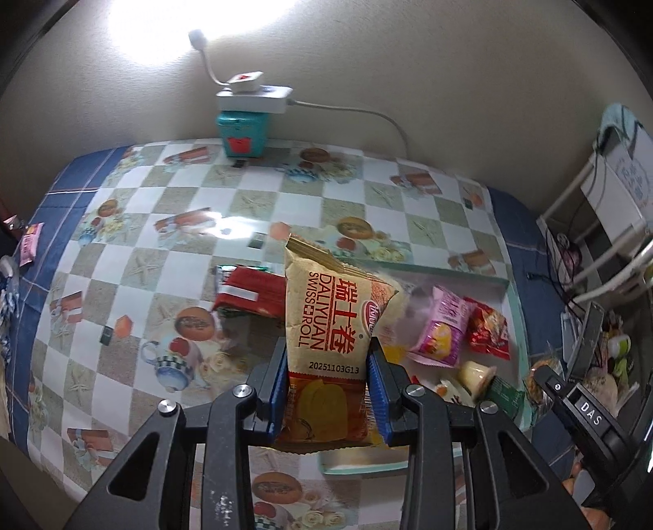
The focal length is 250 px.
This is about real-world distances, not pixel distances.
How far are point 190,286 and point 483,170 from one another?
0.602m

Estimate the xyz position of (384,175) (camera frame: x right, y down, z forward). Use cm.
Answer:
(10.5, -18.7, 41.1)

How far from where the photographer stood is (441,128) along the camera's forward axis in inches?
14.84

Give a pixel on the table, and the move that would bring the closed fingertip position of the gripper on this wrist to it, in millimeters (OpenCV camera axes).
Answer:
[286, 196], offset (-58, -159, 225)

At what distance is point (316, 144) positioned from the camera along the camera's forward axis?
428 millimetres

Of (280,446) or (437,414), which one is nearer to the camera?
(437,414)

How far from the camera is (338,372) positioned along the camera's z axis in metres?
0.099

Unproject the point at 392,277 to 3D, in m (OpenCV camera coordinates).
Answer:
(0.073, -0.003, 0.267)

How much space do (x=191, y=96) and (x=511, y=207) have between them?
725mm

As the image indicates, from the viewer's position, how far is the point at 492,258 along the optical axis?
0.364 meters

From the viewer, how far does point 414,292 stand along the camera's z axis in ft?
1.015

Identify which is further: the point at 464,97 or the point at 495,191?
the point at 495,191

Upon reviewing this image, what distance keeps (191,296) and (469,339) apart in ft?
1.103

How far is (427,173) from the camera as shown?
1.398ft

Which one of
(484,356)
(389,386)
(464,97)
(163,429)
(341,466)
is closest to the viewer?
(163,429)

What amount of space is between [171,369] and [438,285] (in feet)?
1.141

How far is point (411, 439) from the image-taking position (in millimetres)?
65

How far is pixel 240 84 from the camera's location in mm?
271
